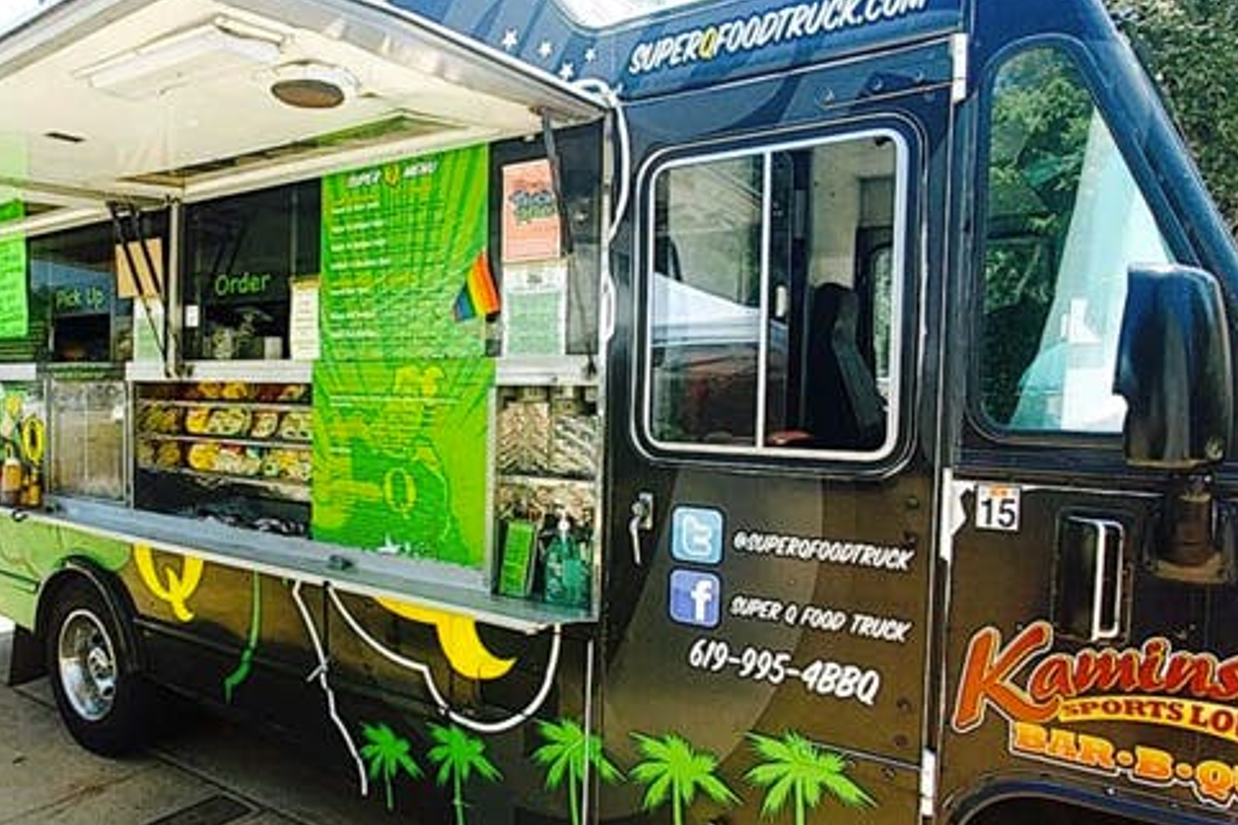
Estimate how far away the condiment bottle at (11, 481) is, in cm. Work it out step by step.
Endpoints: (13, 456), (9, 505)
Actual span ≈ 25.1 cm
Span in pixels = √((13 − 9)² + (505 − 456)²) = 49 px
Focal length ≈ 1020 px
Depth = focal length × actual span / span in pixels = 1020 × 25.1 / 49 = 522.5 cm
